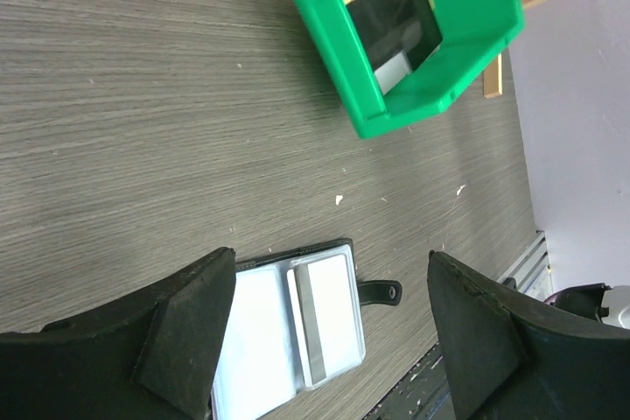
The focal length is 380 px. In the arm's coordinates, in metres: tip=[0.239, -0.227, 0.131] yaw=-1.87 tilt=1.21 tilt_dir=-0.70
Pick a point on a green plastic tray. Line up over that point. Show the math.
Green plastic tray: pixel (482, 24)
Where the gripper would land: (192, 264)
Gap right in the image ≈ 0.217 m
Gap up in the image ≈ 0.226 m
Image right, in the arm's axes = (cos(yaw), sin(yaw)) = (cos(-1.87), sin(-1.87)) = (-0.295, -0.956)
Image up, in the arm's axes = (-sin(yaw), cos(yaw)) = (0.956, -0.295)
Move = gap right * image right + gap up * image up = 0.217 * (-0.295, -0.956) + 0.226 * (0.956, -0.295) = (0.152, -0.274) m
Goal = tip + move = (0.239, -0.227) + (0.152, -0.274) = (0.391, -0.501) m
Distance to move = sqrt(0.152^2 + (-0.274)^2) = 0.313 m
Lined up already (within 0.02 m)? 0.313 >= 0.02, so no
